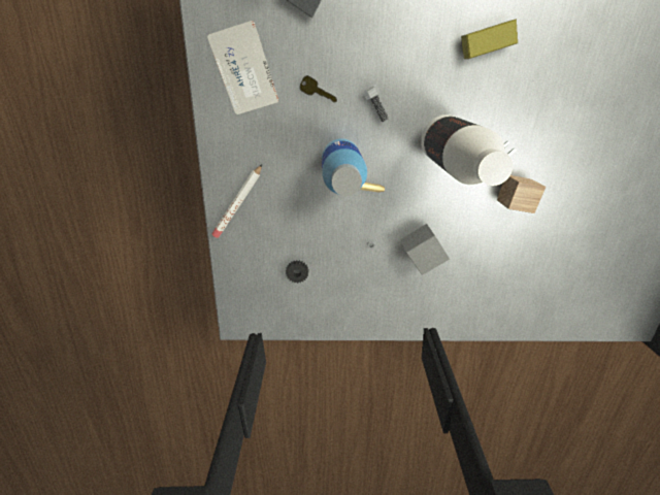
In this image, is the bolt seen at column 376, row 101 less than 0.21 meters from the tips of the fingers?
nope

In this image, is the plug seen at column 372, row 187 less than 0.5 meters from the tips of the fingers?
yep

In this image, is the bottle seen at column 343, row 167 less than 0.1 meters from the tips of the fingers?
nope

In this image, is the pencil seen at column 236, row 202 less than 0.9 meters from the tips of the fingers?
yep

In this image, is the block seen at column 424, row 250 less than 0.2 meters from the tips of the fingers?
nope

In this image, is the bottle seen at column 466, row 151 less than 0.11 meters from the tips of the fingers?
nope

